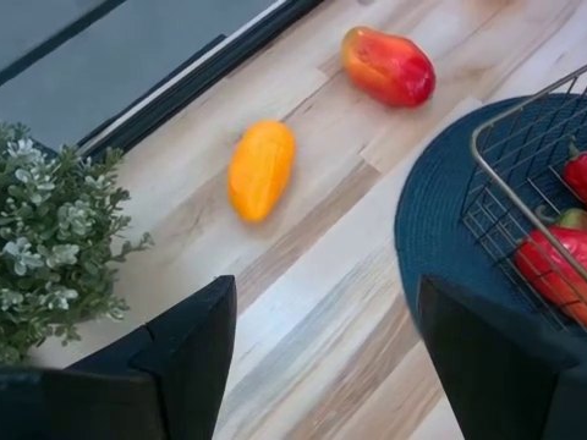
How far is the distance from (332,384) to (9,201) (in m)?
0.28

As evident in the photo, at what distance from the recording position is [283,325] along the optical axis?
367 millimetres

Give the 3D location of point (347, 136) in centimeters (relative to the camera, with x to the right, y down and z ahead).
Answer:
(6.0, -9.3, 44.4)

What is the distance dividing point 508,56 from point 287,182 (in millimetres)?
312

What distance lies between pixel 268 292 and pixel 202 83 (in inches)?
10.36

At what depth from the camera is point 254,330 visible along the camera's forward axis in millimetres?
367

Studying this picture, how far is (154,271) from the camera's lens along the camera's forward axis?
39.3 cm

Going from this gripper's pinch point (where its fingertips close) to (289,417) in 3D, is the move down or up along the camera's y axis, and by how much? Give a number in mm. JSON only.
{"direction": "down", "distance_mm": 150}

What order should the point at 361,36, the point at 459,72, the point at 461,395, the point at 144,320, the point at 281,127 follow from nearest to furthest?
the point at 461,395, the point at 144,320, the point at 281,127, the point at 361,36, the point at 459,72

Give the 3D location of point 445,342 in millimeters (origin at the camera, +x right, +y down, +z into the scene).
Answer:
(35, 28, 90)

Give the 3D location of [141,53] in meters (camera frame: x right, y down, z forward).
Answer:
(-0.638, -0.699, 1.649)

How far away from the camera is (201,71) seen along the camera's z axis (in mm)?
473

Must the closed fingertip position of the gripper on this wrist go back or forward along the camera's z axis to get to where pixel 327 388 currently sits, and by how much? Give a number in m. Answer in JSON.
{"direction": "forward", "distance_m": 0.236}

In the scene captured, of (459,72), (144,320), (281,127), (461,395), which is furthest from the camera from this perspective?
(459,72)

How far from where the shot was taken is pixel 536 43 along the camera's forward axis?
0.48 m

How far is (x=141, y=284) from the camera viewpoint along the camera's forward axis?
388mm

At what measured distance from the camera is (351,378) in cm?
34.7

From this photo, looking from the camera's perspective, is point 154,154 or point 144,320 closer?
point 144,320

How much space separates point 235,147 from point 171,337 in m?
0.39

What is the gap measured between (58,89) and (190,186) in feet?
5.01

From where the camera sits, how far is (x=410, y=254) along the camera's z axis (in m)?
0.39

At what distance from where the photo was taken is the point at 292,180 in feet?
1.40

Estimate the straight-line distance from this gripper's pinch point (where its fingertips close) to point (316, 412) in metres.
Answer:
0.27

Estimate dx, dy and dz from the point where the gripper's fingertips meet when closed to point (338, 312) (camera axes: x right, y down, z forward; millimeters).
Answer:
(32, 66, 260)

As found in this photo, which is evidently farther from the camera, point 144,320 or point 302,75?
point 302,75

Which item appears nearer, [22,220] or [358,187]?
[22,220]

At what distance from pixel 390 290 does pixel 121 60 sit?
5.479 feet
